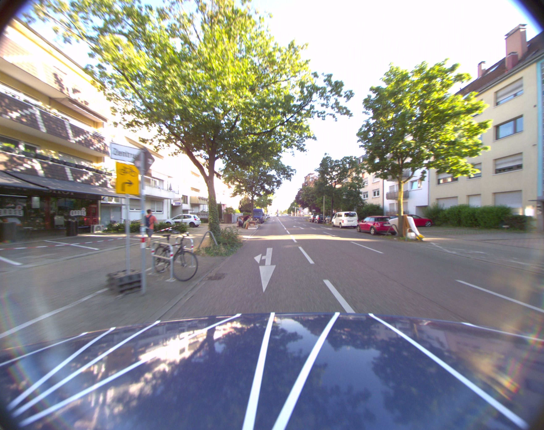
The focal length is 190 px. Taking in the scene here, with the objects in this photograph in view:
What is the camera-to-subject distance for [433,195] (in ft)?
71.6

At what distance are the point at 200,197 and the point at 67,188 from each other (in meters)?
22.5

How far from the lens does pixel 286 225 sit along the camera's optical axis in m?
25.3

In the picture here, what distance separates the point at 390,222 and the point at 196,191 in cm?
3173

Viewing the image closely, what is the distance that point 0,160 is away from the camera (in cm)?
881

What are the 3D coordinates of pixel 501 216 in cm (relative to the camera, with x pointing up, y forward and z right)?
(7, 1449, 1733)

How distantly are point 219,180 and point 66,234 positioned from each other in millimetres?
37316

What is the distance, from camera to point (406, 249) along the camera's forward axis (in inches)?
356

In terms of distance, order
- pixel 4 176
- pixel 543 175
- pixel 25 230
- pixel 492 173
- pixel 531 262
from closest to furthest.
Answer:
1. pixel 531 262
2. pixel 4 176
3. pixel 25 230
4. pixel 543 175
5. pixel 492 173

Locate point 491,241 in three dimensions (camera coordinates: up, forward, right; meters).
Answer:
(-1.37, 10.78, 12.34)

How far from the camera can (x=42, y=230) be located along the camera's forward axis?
11.5 meters

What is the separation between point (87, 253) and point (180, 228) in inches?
277

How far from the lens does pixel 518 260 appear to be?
22.7 ft

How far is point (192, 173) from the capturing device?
1311 inches

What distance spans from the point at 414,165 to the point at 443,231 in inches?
348

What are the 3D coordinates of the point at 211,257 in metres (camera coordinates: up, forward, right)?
(-1.53, 7.26, -2.34)

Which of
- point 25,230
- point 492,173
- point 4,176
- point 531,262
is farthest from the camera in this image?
point 492,173

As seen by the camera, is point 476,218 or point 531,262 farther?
point 476,218

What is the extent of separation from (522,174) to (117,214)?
3247cm

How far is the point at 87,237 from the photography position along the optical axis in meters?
12.8

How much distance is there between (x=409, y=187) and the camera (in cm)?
2578

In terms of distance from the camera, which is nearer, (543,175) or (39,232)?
(39,232)

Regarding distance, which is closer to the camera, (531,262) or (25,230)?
(531,262)
